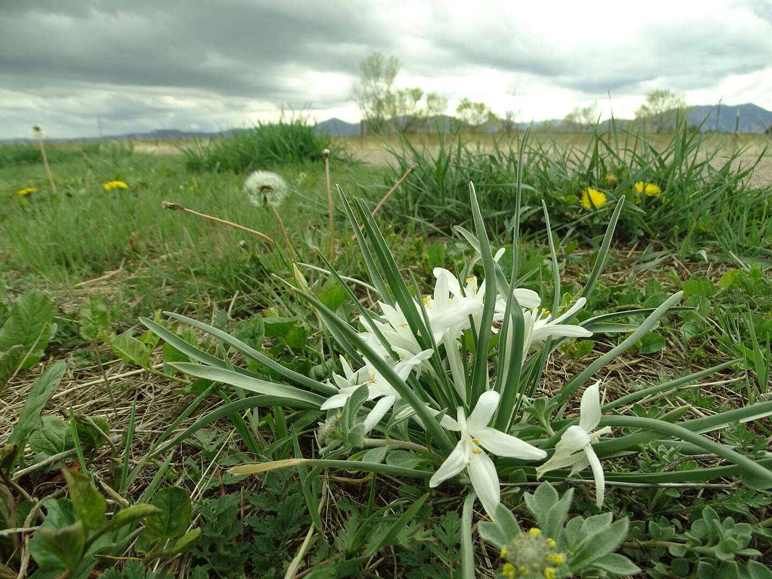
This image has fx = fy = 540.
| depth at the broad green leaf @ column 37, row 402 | 282 mm |
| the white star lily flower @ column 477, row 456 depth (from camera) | 205 mm |
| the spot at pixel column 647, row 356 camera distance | 362 mm |
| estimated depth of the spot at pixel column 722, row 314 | 363 mm |
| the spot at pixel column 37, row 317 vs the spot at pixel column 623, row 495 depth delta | 136 mm |
